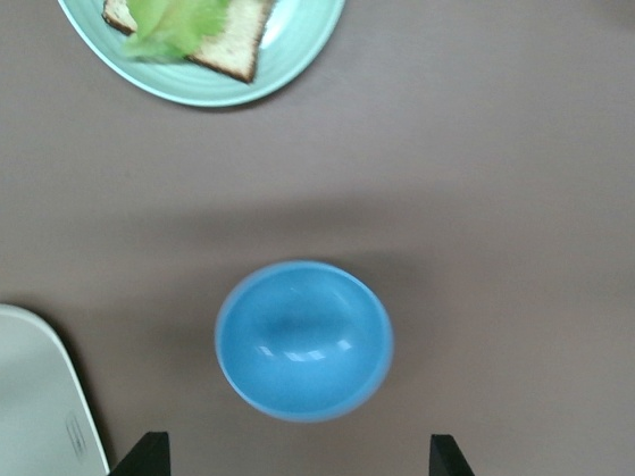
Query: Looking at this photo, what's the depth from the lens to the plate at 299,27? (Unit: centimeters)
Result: about 31.4 centimeters
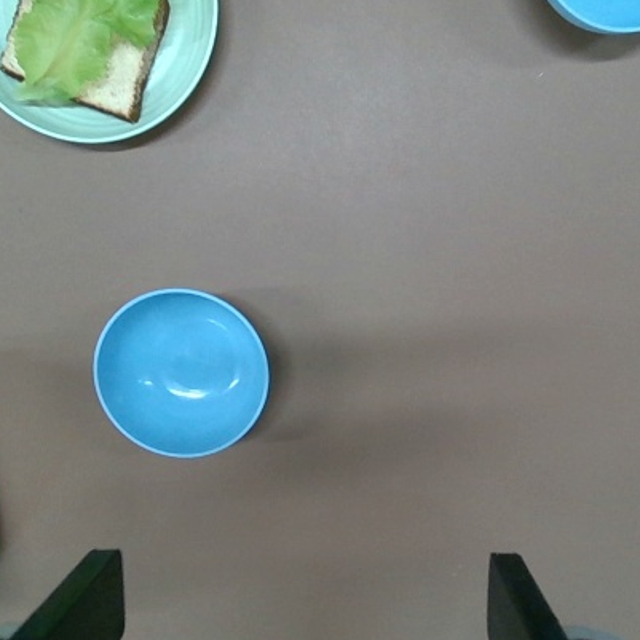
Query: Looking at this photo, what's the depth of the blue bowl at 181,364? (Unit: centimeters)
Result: about 50.9 centimeters
